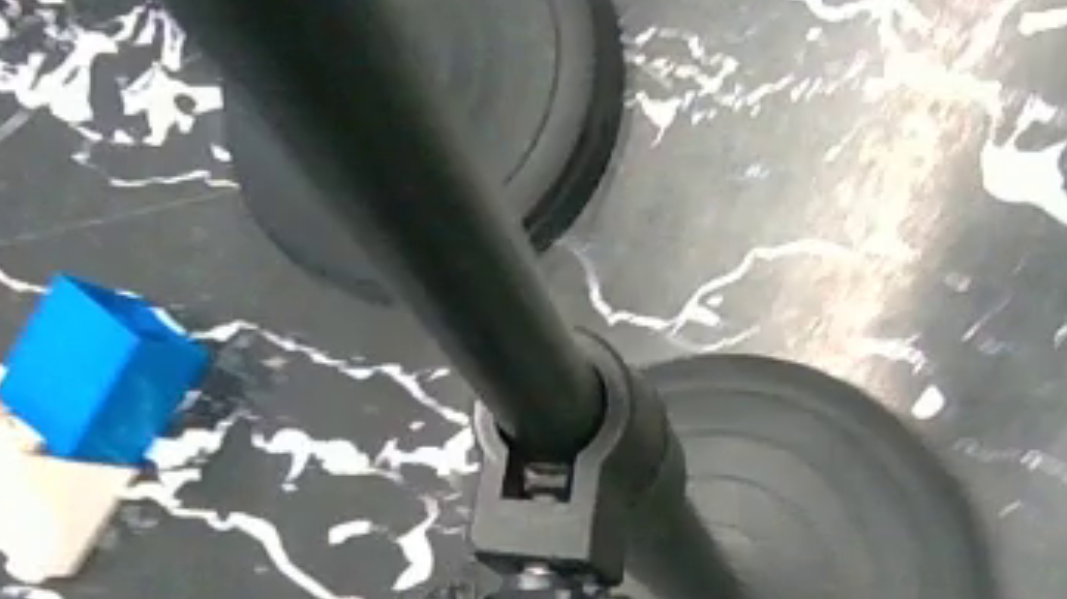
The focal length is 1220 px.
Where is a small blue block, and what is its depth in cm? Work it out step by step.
Location: (100, 370)
Opposite edges: (49, 452), (143, 302)
Size in the image = √((143 - 49)² + (452 - 302)²) = 177 px
Physical size ≈ 4.9 cm
Distance from the camera = focal length · physical size / size in the image = 1220 · 4.9 / 177 = 33.8 cm
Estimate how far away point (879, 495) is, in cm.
27.8
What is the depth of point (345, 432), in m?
0.33
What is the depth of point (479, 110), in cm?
30.1
